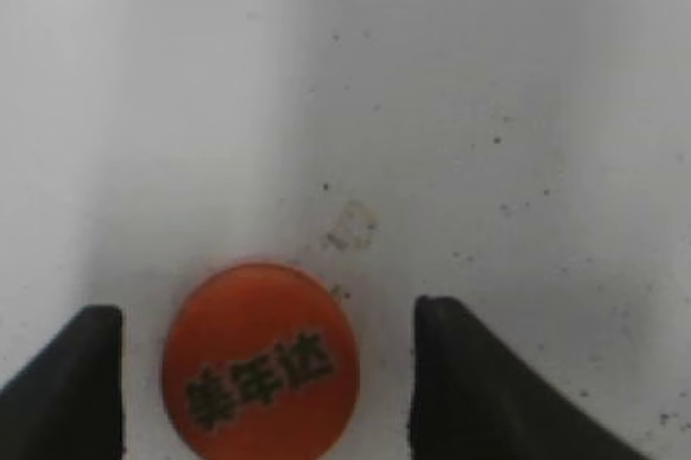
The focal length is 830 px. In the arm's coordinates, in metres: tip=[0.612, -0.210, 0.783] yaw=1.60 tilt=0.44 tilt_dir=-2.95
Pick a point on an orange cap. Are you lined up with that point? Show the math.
Orange cap: at (261, 372)
Where the gripper would land: (269, 368)
Offset right in the picture ≈ -0.001 m
Offset up in the picture ≈ 0.001 m
Picture right, in the arm's axes = (cos(yaw), sin(yaw)) = (cos(1.60), sin(1.60)) = (-0.029, 1.000)
Picture up, in the arm's axes = (-sin(yaw), cos(yaw)) = (-1.000, -0.029)
Move = offset right · picture right + offset up · picture up = -0.001 · (-0.029, 1.000) + 0.001 · (-1.000, -0.029) = (-0.001, -0.001) m
New position = tip + move = (0.612, -0.210) + (-0.001, -0.001) = (0.611, -0.211) m
Distance to move = √((-0.001)² + (-0.001)²) = 0.001 m
Lined up (within 0.02 m)? 0.001 < 0.02, so yes
